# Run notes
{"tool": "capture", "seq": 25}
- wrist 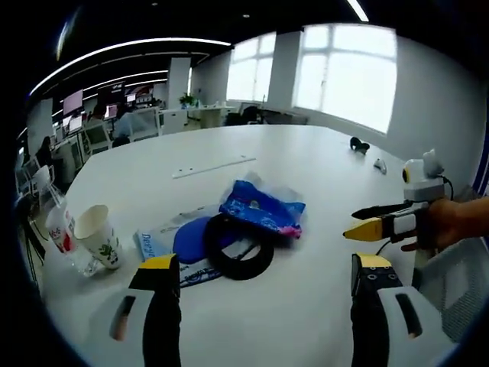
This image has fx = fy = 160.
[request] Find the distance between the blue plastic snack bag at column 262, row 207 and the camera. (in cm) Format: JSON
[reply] {"result_cm": 28}
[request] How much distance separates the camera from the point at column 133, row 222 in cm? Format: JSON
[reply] {"result_cm": 24}
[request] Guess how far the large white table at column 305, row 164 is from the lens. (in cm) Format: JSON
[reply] {"result_cm": 57}
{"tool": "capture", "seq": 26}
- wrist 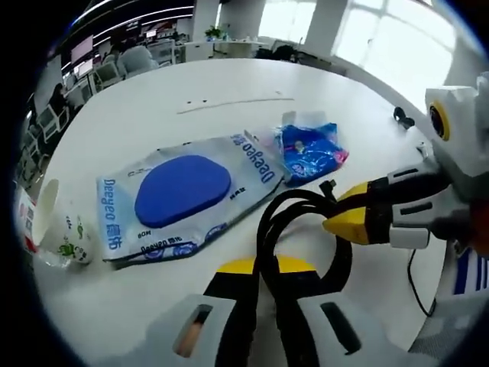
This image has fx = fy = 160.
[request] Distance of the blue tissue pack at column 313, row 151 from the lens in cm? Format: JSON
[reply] {"result_cm": 22}
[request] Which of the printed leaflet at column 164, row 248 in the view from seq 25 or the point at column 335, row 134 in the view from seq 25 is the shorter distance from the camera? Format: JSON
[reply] {"result": "printed leaflet at column 164, row 248 in the view from seq 25"}
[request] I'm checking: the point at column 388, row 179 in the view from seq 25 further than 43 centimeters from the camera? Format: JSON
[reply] {"result": true}
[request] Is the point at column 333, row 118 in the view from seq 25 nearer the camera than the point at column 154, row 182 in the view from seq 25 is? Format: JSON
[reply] {"result": false}
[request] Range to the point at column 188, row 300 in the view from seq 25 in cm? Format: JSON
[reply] {"result_cm": 15}
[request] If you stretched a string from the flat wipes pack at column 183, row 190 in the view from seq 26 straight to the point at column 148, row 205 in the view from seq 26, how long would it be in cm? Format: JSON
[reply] {"result_cm": 4}
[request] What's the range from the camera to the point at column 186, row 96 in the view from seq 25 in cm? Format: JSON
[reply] {"result_cm": 284}
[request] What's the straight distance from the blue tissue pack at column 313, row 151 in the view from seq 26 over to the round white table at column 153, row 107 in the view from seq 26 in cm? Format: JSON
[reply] {"result_cm": 34}
